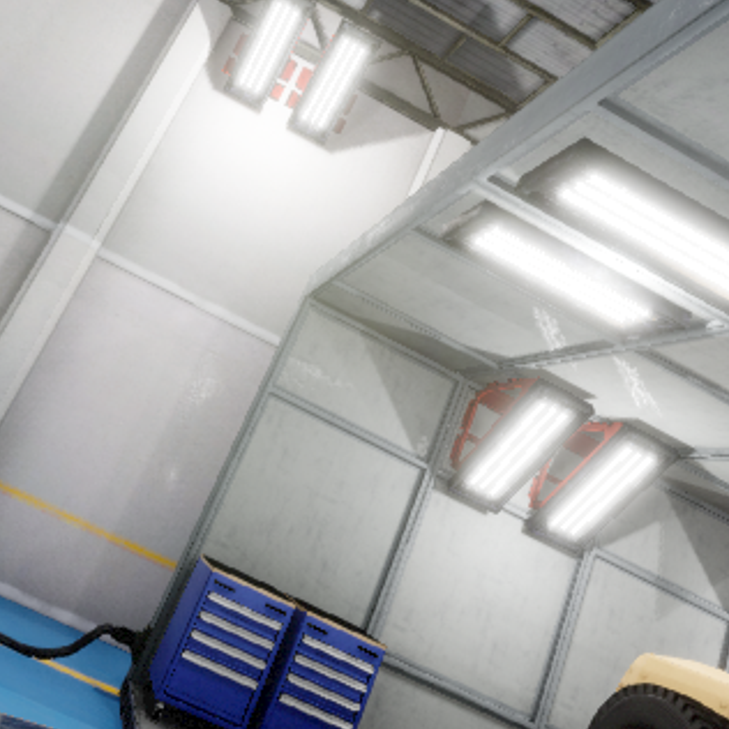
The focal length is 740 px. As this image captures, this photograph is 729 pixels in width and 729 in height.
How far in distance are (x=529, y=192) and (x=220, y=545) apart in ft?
15.6

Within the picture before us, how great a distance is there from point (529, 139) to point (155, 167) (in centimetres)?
678

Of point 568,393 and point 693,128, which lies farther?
point 568,393

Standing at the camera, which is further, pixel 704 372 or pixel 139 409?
pixel 139 409

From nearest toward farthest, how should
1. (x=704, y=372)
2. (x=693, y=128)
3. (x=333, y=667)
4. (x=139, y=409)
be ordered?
(x=693, y=128)
(x=704, y=372)
(x=333, y=667)
(x=139, y=409)

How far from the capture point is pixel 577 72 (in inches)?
142

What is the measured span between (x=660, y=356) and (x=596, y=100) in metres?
3.06

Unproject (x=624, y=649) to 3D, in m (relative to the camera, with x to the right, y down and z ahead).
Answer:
(2.70, 2.96, 8.74)

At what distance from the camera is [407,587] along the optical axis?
26.1ft

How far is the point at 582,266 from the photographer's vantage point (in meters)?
4.87

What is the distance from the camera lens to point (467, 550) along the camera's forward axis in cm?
823

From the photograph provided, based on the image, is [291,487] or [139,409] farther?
[139,409]

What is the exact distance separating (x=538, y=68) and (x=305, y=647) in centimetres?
824

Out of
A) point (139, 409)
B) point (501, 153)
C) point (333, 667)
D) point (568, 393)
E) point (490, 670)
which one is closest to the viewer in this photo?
point (501, 153)

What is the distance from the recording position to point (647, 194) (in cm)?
384

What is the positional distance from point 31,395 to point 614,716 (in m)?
6.88

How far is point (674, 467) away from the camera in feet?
28.3

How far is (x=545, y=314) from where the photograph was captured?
6061 millimetres

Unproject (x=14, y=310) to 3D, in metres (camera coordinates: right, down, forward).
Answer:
(-4.20, -0.66, 8.40)

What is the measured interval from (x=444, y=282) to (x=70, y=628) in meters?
5.86

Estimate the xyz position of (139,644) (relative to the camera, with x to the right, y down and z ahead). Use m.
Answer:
(-2.12, 2.55, 7.02)

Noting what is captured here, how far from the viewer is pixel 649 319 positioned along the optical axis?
5.29 metres

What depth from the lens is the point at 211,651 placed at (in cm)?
638
